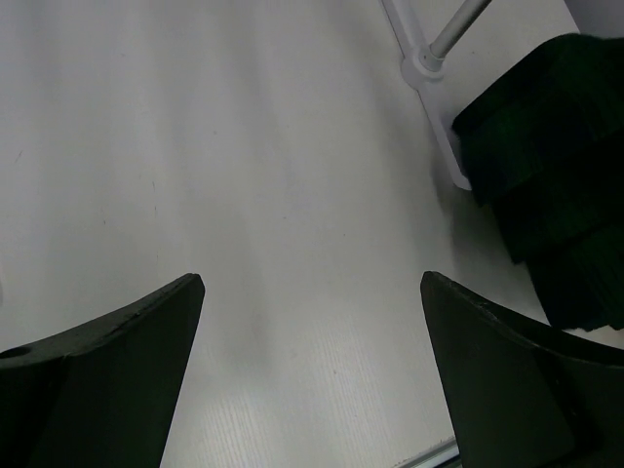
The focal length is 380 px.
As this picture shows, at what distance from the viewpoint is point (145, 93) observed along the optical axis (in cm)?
38.7

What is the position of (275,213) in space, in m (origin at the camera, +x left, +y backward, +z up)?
(0.040, -0.392, 0.020)

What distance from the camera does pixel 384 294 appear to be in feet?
1.328

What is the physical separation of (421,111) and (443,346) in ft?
1.450

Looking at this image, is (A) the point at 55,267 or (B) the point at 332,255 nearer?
(A) the point at 55,267

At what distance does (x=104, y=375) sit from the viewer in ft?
0.265

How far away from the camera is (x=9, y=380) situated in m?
0.056

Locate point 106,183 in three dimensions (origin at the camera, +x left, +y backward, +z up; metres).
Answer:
(0.191, -0.347, 0.044)

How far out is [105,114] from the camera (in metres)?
0.367

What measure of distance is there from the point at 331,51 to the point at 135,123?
0.263 m

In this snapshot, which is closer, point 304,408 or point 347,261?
point 304,408

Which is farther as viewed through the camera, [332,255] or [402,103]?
[402,103]

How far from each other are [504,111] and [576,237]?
0.478 ft

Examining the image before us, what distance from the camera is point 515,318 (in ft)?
0.314

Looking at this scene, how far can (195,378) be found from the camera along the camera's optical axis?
1.055ft

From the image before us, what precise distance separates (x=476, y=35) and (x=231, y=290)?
0.557 m

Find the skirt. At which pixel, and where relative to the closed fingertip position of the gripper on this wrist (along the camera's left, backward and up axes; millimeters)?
[556, 186], offset (-234, -212, 61)

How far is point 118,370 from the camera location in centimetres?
8.6
